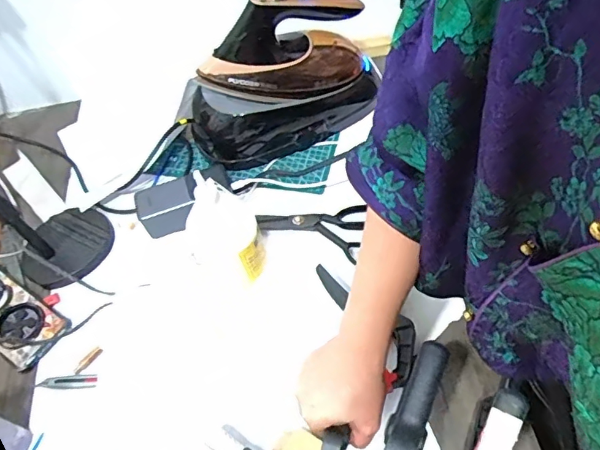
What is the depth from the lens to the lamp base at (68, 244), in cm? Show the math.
Edges: (26, 276), (107, 218)
Real size parallel to the image plane: about 14.5 cm
Size in pixels = sqrt((107 - 26)^2 + (276 - 218)^2) = 100 px
Focal length: about 490 px
Distance = focal length * real size / size in pixels = 490 * 14.5 / 100 = 71.0 cm
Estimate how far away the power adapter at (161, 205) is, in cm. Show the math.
Edges: (134, 205), (195, 184)
Real size parallel to the image plane: about 9.3 cm
Size in pixels = sqrt((195 - 134)^2 + (205 - 184)^2) = 65 px
Distance = focal length * real size / size in pixels = 490 * 9.3 / 65 = 70.1 cm
